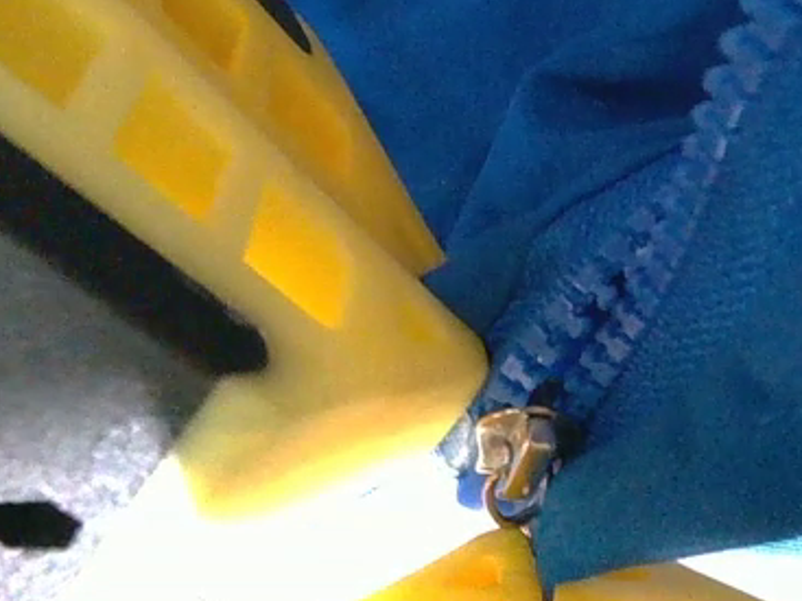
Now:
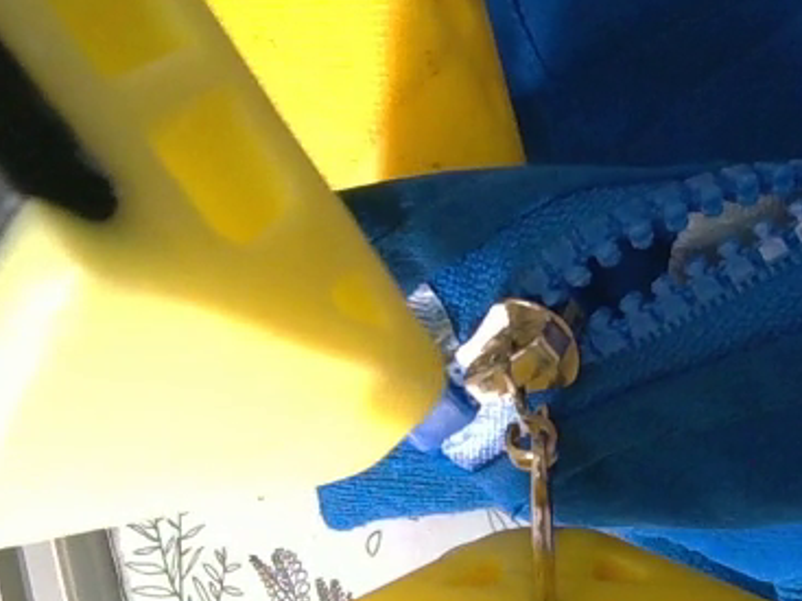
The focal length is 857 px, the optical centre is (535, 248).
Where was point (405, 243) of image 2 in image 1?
moved
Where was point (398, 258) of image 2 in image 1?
moved
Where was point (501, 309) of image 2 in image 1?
moved
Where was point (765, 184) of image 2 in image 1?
moved
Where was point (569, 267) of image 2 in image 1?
moved
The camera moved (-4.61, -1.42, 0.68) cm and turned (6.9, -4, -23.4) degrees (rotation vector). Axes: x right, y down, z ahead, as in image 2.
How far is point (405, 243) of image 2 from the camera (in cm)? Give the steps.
Same point in image 1: it moved, so can't triangulate
Depth: about 8.5 cm
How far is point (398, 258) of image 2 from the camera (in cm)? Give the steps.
Same point in image 1: it moved, so can't triangulate
Depth: about 8.5 cm
